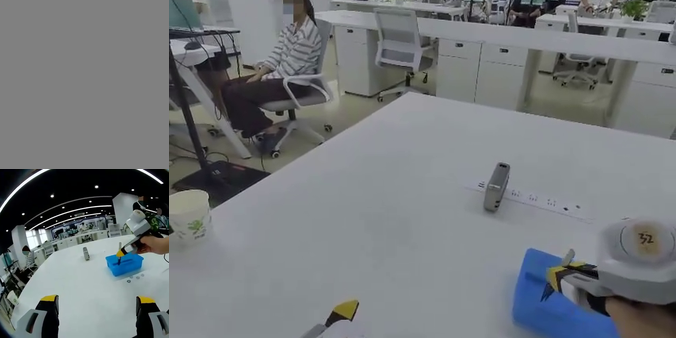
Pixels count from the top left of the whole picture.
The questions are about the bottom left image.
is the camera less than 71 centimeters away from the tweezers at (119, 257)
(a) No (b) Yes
(b)
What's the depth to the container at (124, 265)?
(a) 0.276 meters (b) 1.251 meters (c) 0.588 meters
(a)
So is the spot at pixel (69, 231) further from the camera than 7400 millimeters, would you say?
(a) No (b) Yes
(a)
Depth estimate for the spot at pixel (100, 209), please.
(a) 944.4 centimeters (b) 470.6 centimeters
(b)
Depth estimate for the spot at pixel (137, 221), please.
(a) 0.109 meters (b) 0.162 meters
(b)
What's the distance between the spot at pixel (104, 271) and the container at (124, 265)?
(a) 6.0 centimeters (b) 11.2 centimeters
(b)
